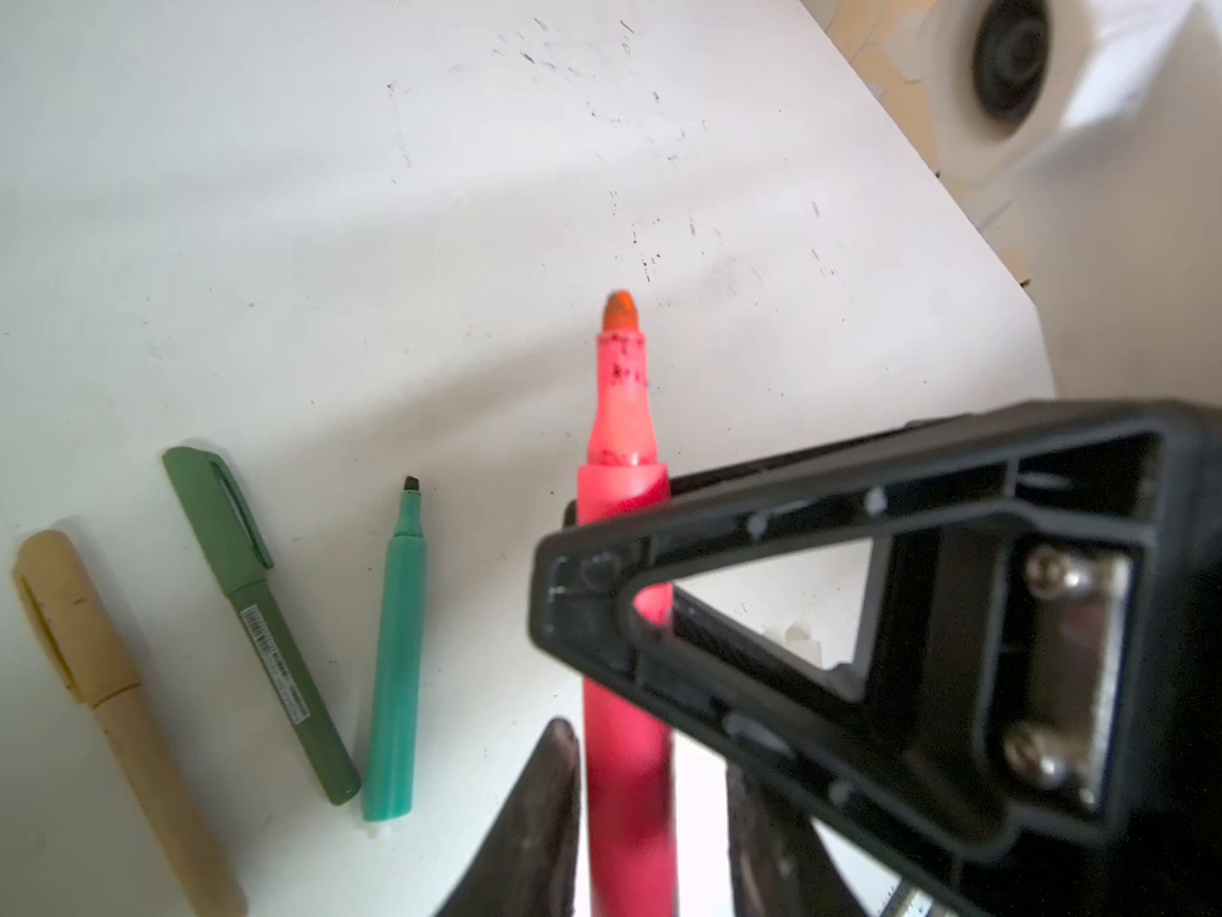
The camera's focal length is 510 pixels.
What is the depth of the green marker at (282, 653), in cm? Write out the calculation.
True size ≈ 13.4 cm
Edge pixels: (188, 447), (349, 799)
Size in pixels = √((349 - 188)² + (799 - 447)²) = 387 px
Depth = focal length · true size / size in pixels = 510 · 13.4 / 387 = 17.7 cm
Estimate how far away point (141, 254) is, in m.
0.218
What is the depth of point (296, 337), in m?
0.228
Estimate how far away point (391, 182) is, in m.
0.272
